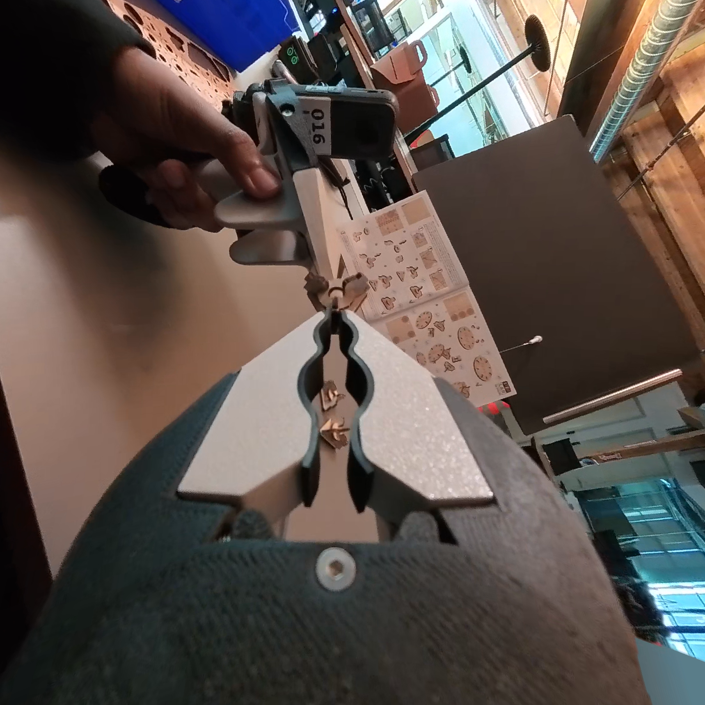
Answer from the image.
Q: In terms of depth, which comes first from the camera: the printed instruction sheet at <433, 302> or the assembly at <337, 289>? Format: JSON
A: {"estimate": "assembly"}
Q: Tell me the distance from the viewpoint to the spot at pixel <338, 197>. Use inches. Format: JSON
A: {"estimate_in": 26.1}
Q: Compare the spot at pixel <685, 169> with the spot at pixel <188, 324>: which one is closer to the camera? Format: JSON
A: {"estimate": "spot at pixel <188, 324>"}
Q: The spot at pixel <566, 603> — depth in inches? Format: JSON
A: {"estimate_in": 2.1}
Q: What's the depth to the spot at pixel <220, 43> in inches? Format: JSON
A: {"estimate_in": 15.9}
